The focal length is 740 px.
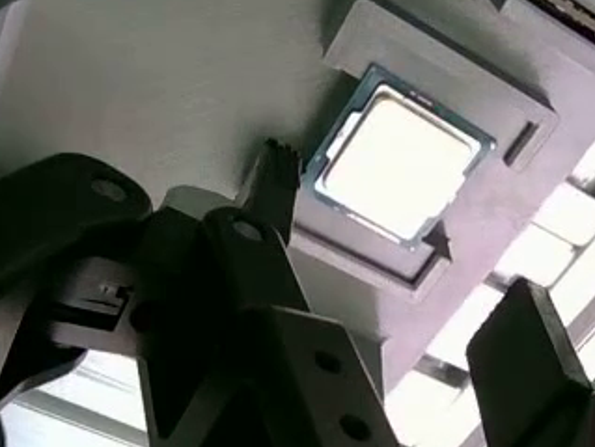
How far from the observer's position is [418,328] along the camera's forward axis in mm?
228

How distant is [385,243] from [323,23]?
0.059 meters

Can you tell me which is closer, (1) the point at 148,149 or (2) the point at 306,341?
(2) the point at 306,341

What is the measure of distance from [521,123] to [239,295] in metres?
0.111

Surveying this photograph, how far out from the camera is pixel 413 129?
0.182m

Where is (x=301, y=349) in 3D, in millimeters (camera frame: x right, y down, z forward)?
(1, 16, 90)

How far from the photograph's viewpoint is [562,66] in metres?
0.185

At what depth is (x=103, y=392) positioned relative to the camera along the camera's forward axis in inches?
10.14

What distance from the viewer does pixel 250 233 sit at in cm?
11.8

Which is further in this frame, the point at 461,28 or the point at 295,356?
the point at 461,28

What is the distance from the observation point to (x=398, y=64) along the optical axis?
0.179 metres

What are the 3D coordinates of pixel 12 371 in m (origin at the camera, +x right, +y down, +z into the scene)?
(-0.039, 0.020, 0.101)

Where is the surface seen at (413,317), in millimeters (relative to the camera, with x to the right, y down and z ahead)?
(36, 29, 226)

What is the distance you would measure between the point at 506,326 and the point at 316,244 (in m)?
0.064

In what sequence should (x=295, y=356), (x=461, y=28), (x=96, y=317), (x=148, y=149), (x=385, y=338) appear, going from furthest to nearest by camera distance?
(x=385, y=338) > (x=148, y=149) > (x=461, y=28) > (x=96, y=317) > (x=295, y=356)

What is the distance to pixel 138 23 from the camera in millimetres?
188

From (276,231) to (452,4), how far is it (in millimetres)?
89

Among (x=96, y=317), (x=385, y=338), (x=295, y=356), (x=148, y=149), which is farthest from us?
(x=385, y=338)

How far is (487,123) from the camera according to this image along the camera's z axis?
18.6cm

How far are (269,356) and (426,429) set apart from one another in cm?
18.7

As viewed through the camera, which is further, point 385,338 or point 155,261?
point 385,338

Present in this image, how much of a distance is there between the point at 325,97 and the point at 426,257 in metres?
0.052

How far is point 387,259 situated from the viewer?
0.206 m
